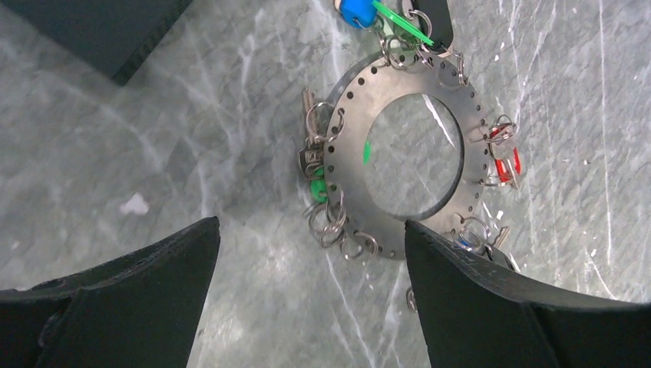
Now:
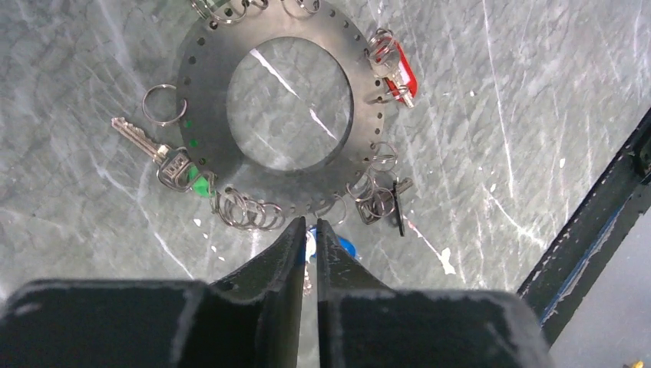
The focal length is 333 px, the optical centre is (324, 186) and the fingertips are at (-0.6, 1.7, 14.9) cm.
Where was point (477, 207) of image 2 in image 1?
[578, 269]
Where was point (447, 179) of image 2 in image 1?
[556, 239]
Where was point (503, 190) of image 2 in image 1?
[602, 256]
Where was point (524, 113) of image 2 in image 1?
[626, 185]
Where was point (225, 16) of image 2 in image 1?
[399, 60]
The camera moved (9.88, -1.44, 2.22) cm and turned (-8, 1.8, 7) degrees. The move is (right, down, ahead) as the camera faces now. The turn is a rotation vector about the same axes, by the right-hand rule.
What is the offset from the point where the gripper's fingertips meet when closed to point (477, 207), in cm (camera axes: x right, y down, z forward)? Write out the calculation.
In image 1: (578, 269)
Lens distortion: small
With the camera's turn undone = (578, 269) rotated by (8, -1.8, -7) degrees = (563, 190)
Shift in x = 563 - 477 = 86 px
Pixels from centre = 563 - 324 = 239 px
Depth = (focal length * move right - pixels from centre * move ahead) / shift = (333 * 9.88 - 239 * 2.22) / 86 = (3290.04 - 530.58) / 86 = 2759.46 / 86 = 32.1 cm
Right of the camera = (x - centre x) * depth / focal length = (477 - 324) * 32.1 / 333 = 14.7 cm
Down from the camera = (y - centre y) * depth / focal length = (207 - 186) * 32.1 / 333 = 2.0 cm
From the fingertips = (right, down, depth) - fingertips = (14.7, 2.0, 32.1) - (-0.6, 1.7, 14.9) = (15.3, 0.3, 17.2) cm
Between the fingers? no
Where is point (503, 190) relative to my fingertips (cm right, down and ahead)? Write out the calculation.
In image 1: (602, 256)
Lens distortion: small
With the camera's turn undone = (602, 256) rotated by (8, -1.8, -7) degrees = (585, 175)
Shift in x = 585 - 503 = 82 px
Pixels from centre = 585 - 324 = 261 px
Depth = (focal length * move right - pixels from centre * move ahead) / shift = (333 * 9.88 - 261 * 2.22) / 82 = (3290.04 - 579.42) / 82 = 2710.62 / 82 = 33.1 cm
Right of the camera ~ 18.1 cm
Down from the camera ~ 0.4 cm
From the fingertips = (right, down, depth) - fingertips = (18.1, 0.4, 33.1) - (-0.6, 1.7, 14.9) = (18.7, -1.3, 18.2) cm
Between the fingers? no
